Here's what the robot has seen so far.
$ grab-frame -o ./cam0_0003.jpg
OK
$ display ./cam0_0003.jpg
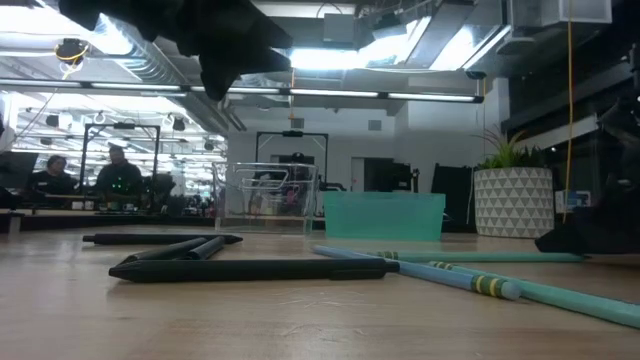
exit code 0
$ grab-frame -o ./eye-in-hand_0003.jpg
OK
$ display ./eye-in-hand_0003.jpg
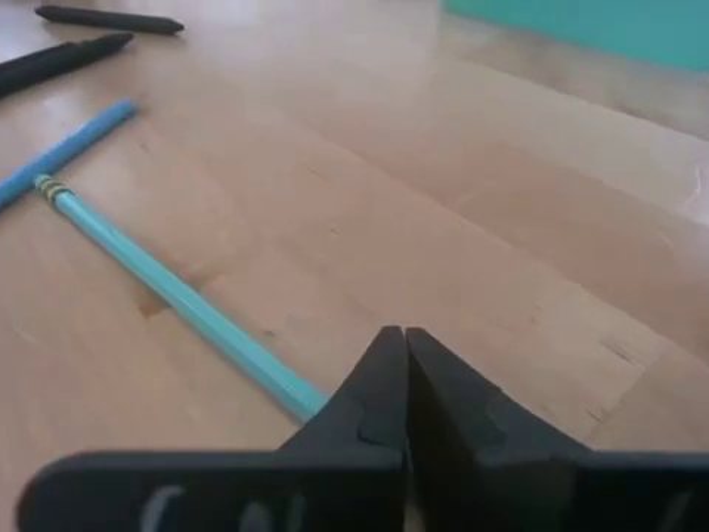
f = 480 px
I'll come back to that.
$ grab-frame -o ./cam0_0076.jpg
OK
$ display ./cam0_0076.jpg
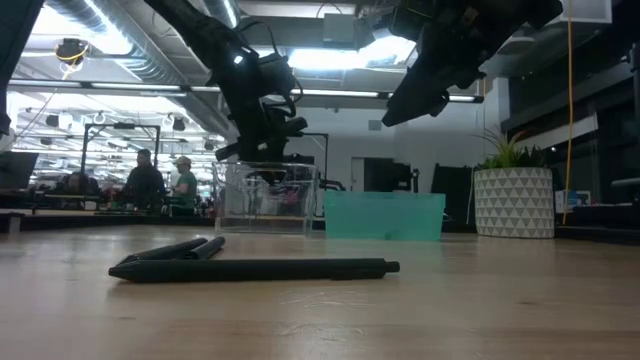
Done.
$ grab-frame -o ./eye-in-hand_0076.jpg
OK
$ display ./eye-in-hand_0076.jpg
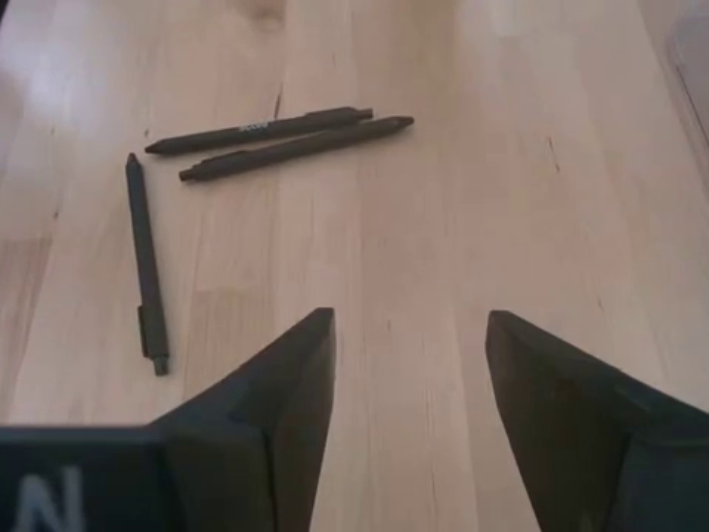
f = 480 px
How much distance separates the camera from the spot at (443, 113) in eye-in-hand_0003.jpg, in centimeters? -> It's about 19.9 centimetres away.
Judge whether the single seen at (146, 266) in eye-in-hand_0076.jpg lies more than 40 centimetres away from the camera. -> No.
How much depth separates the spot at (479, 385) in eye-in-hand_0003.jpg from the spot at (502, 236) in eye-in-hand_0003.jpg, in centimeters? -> by 7.2 centimetres
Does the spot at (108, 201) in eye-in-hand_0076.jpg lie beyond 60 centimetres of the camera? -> No.
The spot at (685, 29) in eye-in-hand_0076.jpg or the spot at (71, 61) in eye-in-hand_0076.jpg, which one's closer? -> The spot at (685, 29) in eye-in-hand_0076.jpg is nearer.
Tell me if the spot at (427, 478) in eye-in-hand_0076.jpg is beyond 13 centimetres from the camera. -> Yes.
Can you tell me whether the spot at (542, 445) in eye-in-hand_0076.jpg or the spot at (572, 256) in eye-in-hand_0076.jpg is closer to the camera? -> The spot at (542, 445) in eye-in-hand_0076.jpg is closer.
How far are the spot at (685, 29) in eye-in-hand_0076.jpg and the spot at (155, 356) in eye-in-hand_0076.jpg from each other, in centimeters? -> My estimate is 38.1 centimetres.
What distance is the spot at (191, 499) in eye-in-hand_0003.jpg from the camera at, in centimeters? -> Estimated at 3.6 centimetres.
